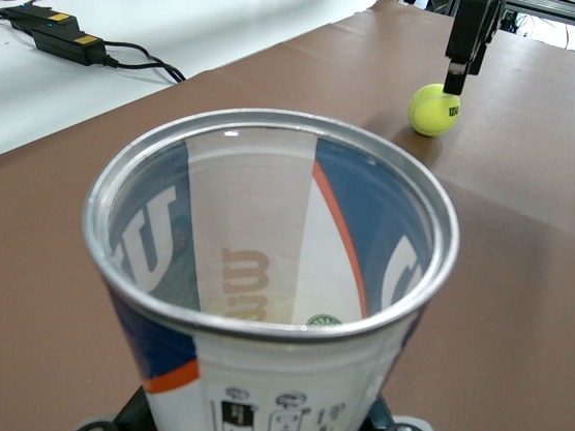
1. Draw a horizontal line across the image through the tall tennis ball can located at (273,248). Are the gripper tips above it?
no
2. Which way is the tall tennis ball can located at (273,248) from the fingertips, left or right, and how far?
0.5 centimetres to the right
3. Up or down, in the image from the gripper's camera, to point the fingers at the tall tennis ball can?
up
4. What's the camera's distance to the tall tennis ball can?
15.5 centimetres
